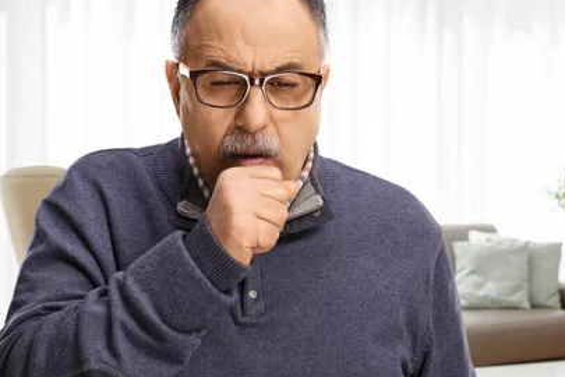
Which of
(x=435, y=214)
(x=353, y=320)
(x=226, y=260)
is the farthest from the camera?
(x=435, y=214)

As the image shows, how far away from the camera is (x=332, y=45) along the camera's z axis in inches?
252

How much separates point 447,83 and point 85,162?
224 inches

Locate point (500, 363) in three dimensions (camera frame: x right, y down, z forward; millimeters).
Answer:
(1000, 805, 4850)

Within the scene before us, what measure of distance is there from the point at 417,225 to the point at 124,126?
464 centimetres

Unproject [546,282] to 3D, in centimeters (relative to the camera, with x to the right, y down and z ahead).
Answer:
(132, 47, 528)

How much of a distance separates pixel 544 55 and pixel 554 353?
2.62m

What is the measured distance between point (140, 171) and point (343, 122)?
5205mm

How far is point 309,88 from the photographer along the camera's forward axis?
1071 mm

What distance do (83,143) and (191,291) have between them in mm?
4812

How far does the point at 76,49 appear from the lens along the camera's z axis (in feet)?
18.5

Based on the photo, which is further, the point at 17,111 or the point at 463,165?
the point at 463,165

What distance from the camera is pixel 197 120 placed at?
3.52ft

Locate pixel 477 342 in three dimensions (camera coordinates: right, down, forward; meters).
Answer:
(0.88, 0.70, 4.77)

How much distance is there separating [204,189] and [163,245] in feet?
0.62

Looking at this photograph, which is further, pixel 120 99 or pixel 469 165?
pixel 469 165

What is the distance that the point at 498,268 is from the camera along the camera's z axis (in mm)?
5240

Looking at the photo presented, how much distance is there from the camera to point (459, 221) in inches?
264

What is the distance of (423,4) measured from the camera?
21.6ft

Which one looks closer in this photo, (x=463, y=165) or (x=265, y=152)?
(x=265, y=152)

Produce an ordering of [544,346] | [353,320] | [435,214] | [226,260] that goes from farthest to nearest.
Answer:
[435,214] > [544,346] > [353,320] > [226,260]

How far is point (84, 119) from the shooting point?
5.64m

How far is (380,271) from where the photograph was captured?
45.2 inches
